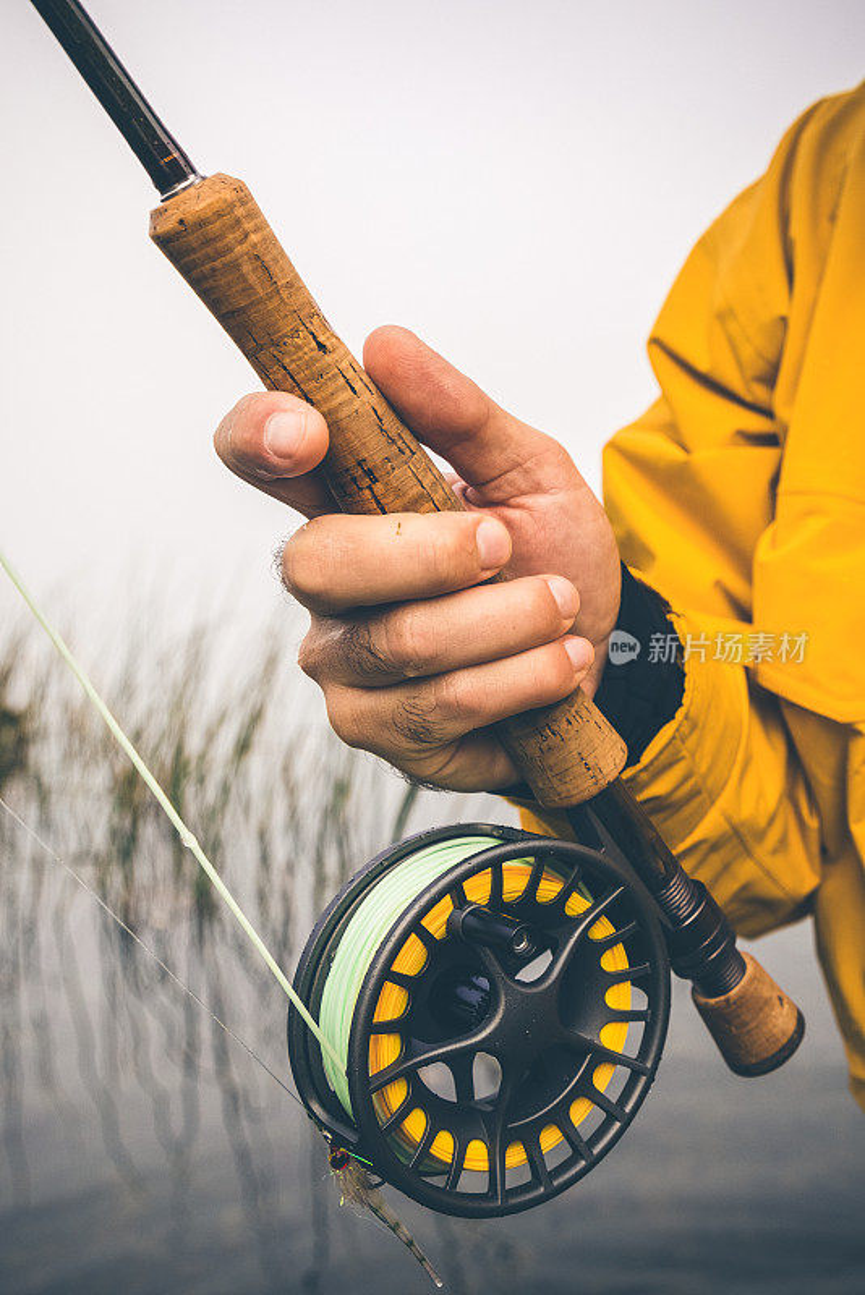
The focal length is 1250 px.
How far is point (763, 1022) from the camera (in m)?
0.386
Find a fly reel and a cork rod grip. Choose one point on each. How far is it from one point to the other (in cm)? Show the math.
Fly reel: at (483, 1015), depth ≈ 31.5 cm
Cork rod grip: at (355, 428), depth ≈ 30.5 cm
Difference across the image ≈ 15.0 cm
Depth difference = 31.5 − 30.5 = 1.0 cm
Straight-line distance = √(difference across the image² + depth difference²) = √(15.0² + 1.0²) = 15.0 cm
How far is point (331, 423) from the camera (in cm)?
30.1
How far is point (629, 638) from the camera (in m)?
0.429
